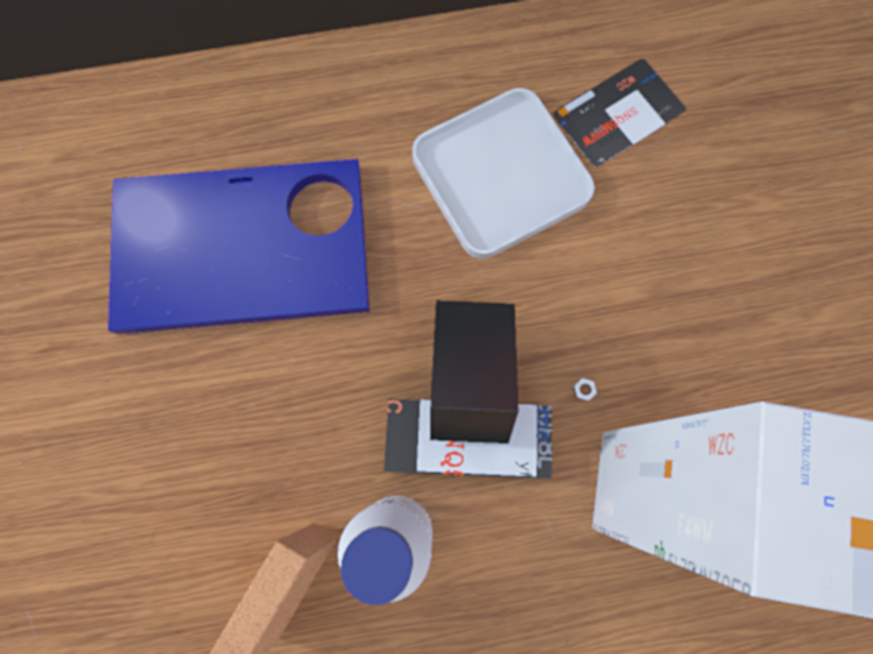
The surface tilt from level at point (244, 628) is 0 deg.
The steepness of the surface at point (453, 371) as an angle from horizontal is 20 deg.
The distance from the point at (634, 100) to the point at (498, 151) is 4.4 inches.
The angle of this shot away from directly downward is 13 deg.
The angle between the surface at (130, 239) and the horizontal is 0 deg.
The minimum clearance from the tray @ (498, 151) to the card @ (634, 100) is 0.3 inches.
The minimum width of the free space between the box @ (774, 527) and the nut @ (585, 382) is 0.9 inches.
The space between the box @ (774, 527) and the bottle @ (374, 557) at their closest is 4.0 inches.
